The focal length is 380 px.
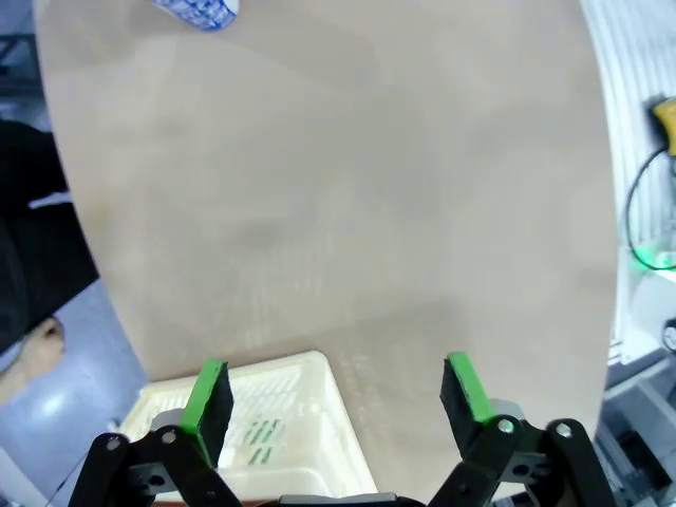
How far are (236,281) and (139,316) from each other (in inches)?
5.29

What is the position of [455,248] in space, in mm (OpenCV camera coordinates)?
(120, -12, 372)

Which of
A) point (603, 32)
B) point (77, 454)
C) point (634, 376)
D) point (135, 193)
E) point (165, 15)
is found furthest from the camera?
point (77, 454)

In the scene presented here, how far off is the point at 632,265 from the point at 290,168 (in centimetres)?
56.9

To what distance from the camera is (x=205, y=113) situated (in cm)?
33.4

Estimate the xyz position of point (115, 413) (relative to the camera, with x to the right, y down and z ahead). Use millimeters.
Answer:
(-1108, 770, 1599)

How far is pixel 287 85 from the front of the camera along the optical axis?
12.77 inches

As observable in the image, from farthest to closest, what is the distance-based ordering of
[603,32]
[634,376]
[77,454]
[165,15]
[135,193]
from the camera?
[77,454], [634,376], [603,32], [135,193], [165,15]

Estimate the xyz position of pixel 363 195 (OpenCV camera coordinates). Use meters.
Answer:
(0.026, -0.061, 0.358)

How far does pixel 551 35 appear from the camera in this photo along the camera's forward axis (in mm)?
295

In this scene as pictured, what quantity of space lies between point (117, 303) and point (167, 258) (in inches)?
3.83

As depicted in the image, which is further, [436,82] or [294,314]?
[294,314]

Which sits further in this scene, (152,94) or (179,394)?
(179,394)

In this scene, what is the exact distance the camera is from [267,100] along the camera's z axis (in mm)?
330

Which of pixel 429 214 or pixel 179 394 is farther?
pixel 179 394

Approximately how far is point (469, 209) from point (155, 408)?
1.332 ft

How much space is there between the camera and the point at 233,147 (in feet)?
1.129

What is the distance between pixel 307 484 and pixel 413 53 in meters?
0.369

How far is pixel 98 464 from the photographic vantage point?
0.075 m

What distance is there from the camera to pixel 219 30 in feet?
1.003

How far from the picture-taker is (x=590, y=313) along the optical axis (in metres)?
0.394

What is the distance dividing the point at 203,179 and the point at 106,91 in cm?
15.1

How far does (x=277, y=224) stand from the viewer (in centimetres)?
36.8
